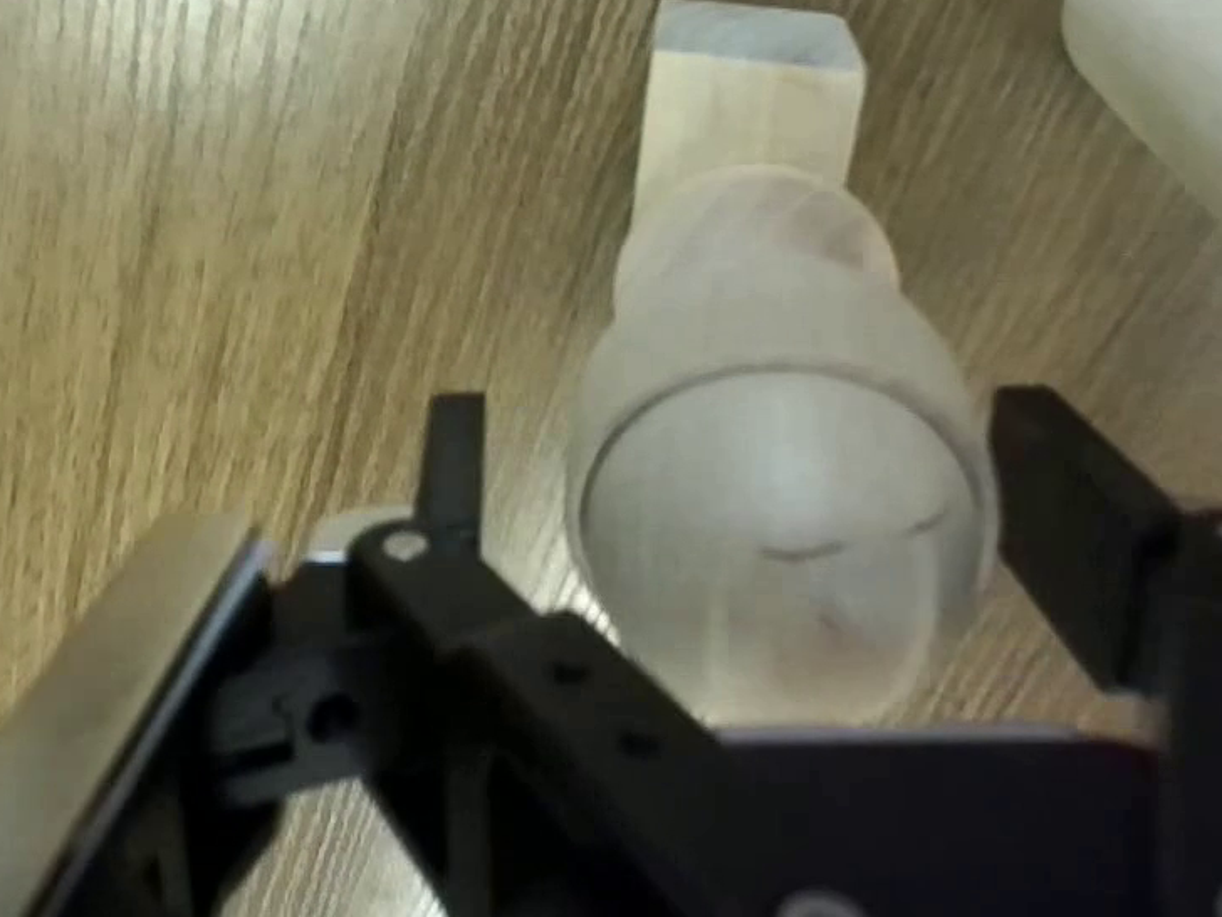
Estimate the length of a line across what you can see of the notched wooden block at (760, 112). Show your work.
Actual size ≈ 3.0 cm
Opposite edges: (645, 101), (857, 122)
Size in the image = √((857 − 645)² + (122 − 101)²) = 213 px
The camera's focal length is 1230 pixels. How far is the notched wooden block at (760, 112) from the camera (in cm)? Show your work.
Distance from the camera = focal length × actual size / size in the image = 1230 × 3.0 / 213 = 17.3 cm
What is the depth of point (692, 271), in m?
0.15
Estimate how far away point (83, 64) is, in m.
0.21
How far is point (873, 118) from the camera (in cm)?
19.9
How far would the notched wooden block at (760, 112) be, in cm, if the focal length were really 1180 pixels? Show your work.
Distance from the camera = focal length × actual size / size in the image = 1180 × 3.0 / 213 = 16.6 cm
